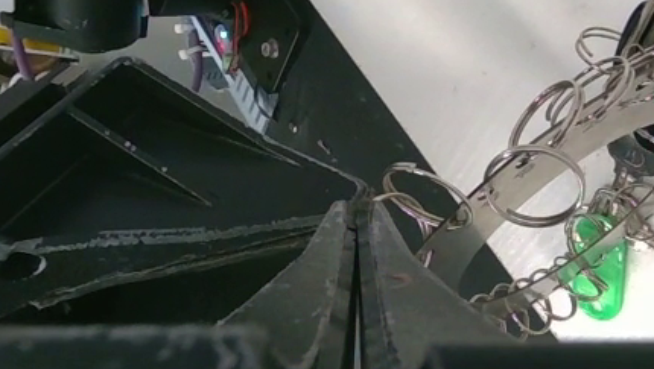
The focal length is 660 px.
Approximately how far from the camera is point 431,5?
0.325 metres

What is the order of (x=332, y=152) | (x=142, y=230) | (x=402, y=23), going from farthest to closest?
(x=332, y=152) → (x=402, y=23) → (x=142, y=230)

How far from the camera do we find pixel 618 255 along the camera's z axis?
265mm

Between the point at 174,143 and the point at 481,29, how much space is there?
18.2 cm

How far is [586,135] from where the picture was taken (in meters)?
0.170

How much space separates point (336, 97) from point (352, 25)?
1.91 inches

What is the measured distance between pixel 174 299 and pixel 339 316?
0.107 m

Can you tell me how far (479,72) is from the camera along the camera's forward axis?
0.309 metres

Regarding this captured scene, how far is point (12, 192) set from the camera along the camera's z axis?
16.3 cm

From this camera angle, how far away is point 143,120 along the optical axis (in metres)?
0.183

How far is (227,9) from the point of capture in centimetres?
46.8

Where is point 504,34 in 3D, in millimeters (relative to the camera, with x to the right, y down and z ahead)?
(81, -70, 293)

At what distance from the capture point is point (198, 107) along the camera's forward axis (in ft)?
0.572

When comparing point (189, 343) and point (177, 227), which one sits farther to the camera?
point (177, 227)

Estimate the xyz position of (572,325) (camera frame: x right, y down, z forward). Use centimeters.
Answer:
(11.1, 6.4, 29.6)

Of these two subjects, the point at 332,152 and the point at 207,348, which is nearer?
the point at 207,348

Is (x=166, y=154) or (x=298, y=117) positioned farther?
(x=298, y=117)

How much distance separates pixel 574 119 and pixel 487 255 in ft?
0.559

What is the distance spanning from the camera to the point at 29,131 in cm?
16.5

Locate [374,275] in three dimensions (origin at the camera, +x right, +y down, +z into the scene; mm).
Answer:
(7, 13, 97)

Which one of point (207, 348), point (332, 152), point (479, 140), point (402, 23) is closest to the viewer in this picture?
point (207, 348)

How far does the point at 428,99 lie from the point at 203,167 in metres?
0.195
